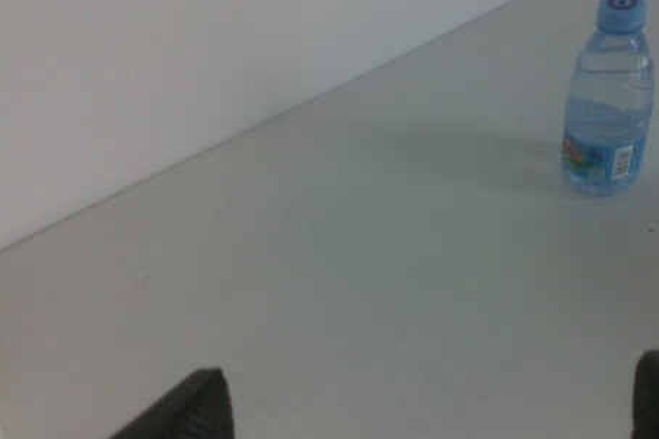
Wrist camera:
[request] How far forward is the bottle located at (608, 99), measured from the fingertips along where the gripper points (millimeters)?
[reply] approx. 383 mm
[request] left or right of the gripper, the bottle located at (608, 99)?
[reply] right
